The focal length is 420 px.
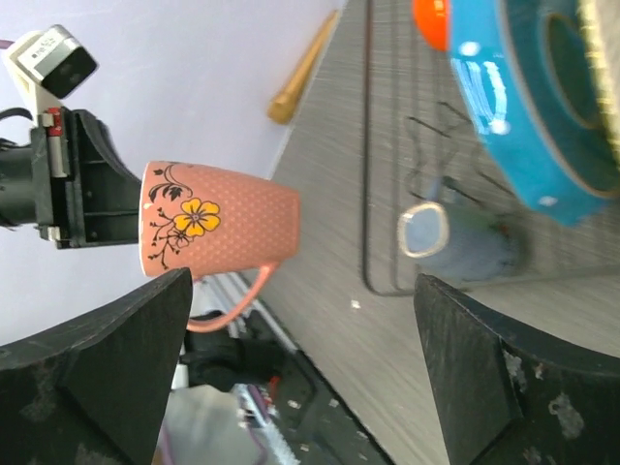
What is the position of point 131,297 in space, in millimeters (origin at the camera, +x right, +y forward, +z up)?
(-49, 115, -18)

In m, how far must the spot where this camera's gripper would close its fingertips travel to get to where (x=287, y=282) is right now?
0.497

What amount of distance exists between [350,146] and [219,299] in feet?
1.258

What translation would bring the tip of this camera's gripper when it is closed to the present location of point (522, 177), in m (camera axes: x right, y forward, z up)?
(0.124, 0.087, 0.048)

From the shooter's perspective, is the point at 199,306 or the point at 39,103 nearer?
the point at 39,103

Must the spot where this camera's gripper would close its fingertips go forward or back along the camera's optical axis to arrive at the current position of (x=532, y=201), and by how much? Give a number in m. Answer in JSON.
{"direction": "forward", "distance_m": 0.095}

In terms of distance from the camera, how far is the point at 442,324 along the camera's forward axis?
0.390 feet

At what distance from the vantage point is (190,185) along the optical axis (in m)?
0.269

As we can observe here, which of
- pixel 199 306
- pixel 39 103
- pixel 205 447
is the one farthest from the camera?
pixel 199 306

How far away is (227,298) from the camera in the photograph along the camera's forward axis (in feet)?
2.504

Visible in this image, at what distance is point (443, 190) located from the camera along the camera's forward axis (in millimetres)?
456

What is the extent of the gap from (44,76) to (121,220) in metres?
0.111

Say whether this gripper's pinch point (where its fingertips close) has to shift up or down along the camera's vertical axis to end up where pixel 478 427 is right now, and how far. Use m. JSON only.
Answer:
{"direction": "down", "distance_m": 0.027}

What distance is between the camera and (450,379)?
112 mm

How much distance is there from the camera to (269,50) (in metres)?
0.757

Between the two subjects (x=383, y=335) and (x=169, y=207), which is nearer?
(x=169, y=207)

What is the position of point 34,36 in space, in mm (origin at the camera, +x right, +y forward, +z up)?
(-190, 286, 135)

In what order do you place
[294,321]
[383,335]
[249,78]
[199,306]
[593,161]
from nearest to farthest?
[593,161] < [383,335] < [294,321] < [249,78] < [199,306]

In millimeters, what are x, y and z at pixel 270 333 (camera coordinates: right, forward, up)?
(-59, 629, -152)

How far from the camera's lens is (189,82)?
2.325ft

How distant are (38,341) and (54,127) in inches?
10.12

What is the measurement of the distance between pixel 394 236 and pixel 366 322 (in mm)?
106

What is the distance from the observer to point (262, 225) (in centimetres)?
28.3

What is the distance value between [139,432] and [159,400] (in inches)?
0.57

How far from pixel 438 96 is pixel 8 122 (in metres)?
0.593

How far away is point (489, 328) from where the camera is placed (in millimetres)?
93

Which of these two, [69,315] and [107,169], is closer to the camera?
[107,169]
